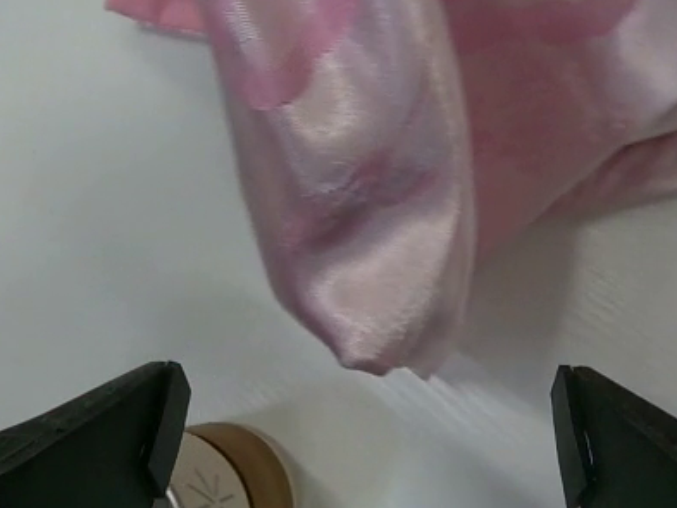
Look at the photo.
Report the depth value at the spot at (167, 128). 314mm
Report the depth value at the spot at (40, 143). 348mm
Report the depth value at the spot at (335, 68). 120mm
